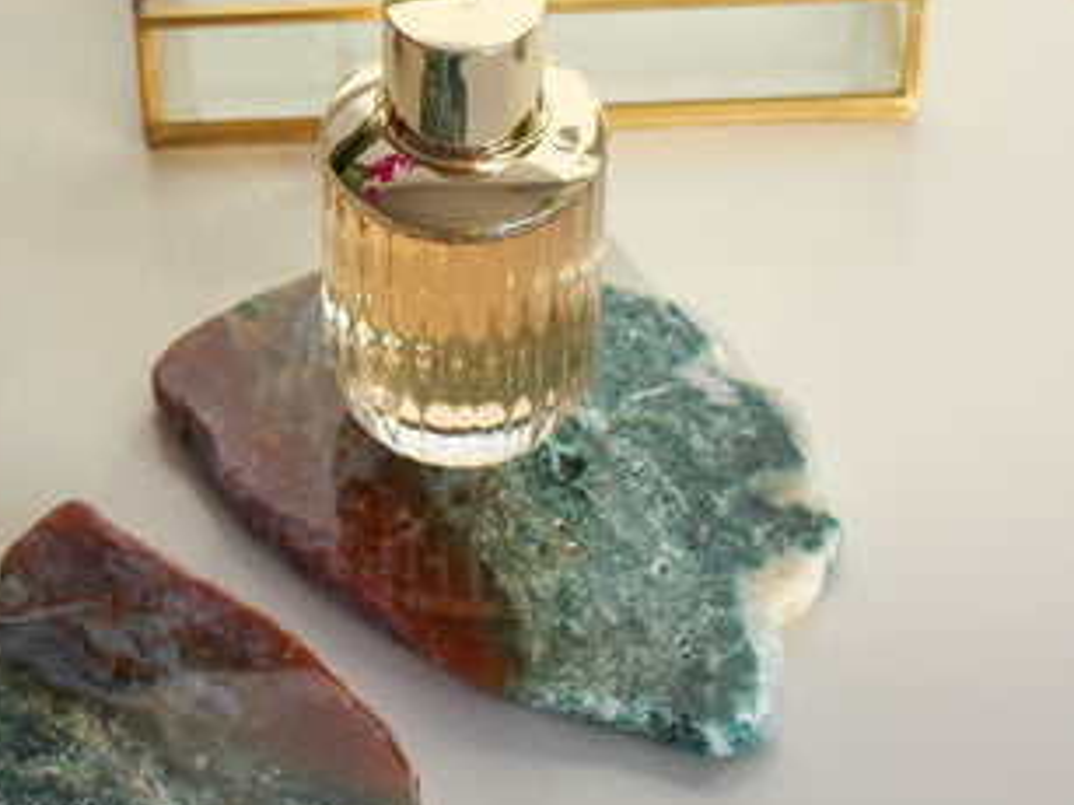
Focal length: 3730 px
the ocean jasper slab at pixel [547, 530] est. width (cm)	8
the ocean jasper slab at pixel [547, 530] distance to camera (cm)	73
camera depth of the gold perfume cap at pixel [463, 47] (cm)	66
